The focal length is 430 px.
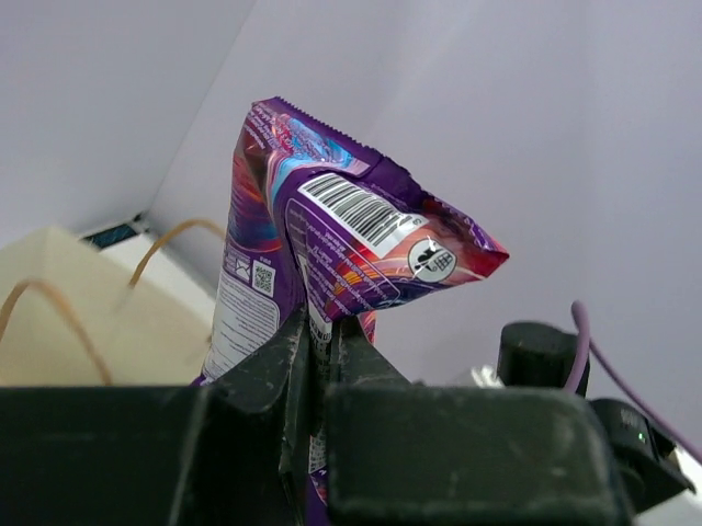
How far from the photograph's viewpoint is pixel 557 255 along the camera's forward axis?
1.890 ft

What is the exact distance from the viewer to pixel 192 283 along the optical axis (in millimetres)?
748

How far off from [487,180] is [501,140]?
53mm

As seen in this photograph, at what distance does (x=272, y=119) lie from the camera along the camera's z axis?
0.152m

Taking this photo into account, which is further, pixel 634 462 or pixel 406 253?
pixel 634 462

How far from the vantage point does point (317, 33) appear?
23.15 inches

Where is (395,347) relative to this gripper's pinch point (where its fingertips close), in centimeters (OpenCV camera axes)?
(9.4, 11.9, 57.7)

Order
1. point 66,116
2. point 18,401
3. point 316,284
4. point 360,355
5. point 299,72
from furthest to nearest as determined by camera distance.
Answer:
1. point 299,72
2. point 66,116
3. point 316,284
4. point 360,355
5. point 18,401

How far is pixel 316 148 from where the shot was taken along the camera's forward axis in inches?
5.45

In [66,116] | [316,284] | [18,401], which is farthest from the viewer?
[66,116]

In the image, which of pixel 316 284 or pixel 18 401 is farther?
pixel 316 284

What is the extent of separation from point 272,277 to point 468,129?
1.613 feet

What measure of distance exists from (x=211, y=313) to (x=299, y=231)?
641 mm

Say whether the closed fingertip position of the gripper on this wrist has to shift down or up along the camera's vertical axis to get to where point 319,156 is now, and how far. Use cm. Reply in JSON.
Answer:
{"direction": "up", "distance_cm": 5.2}

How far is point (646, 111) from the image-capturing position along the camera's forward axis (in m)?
0.481

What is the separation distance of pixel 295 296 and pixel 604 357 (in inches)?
24.42

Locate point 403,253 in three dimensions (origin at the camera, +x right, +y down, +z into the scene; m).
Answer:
(0.015, -0.003, 0.110)

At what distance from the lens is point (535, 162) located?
543 millimetres

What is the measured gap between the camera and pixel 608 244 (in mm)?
546

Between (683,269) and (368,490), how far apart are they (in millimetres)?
650

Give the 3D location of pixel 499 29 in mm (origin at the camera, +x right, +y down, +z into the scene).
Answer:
(186, -283, 505)

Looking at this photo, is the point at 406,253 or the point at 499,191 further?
the point at 499,191

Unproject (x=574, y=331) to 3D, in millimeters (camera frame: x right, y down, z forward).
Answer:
(324, 90, 599)

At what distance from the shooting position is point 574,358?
13.67 inches

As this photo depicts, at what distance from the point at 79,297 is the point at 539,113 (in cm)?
53.5

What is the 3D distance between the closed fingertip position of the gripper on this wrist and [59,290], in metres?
0.318

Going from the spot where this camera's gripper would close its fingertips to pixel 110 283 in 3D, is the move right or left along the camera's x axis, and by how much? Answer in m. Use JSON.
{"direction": "left", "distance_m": 0.188}
